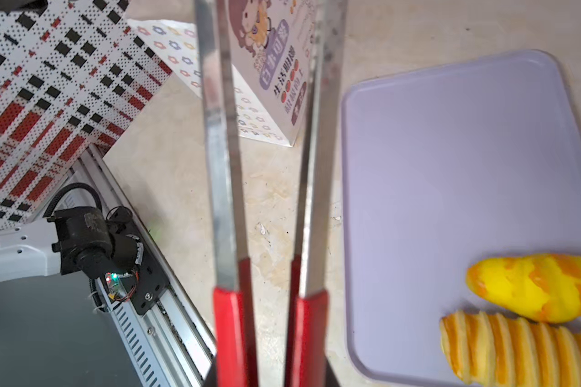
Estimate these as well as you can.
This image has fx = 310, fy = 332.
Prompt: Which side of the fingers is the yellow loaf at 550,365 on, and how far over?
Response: 25.6cm to the right

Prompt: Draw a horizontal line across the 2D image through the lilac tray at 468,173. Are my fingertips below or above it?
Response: below

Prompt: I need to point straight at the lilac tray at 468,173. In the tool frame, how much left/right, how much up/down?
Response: 25.6cm to the right, then 9.1cm down

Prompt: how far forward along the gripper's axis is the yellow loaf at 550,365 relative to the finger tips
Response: 10.8cm

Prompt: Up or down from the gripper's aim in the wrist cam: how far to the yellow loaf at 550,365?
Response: 18.5cm down

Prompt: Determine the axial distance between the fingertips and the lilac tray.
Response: 28.1cm

